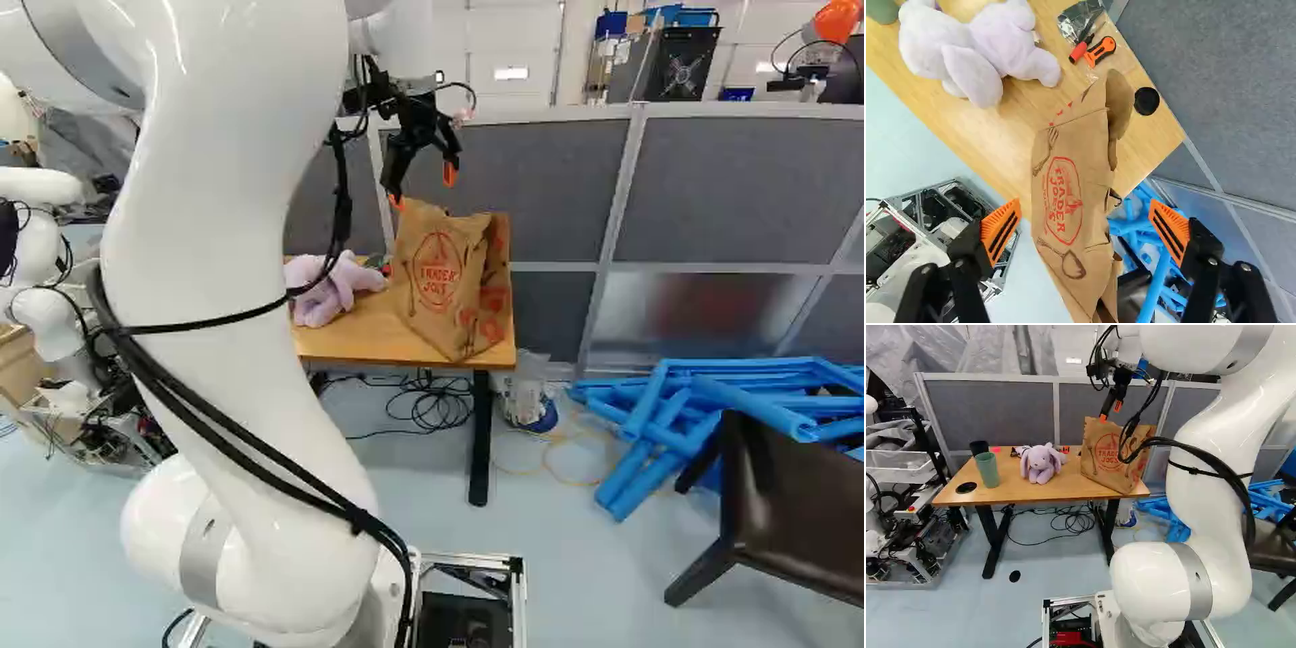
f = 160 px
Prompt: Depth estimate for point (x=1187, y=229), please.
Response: 12.7 cm

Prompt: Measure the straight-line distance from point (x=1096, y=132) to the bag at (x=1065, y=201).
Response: 17.8 cm

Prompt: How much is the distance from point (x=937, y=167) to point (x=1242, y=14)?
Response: 148.4 cm

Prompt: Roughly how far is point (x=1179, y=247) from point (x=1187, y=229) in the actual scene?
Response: 1.5 cm

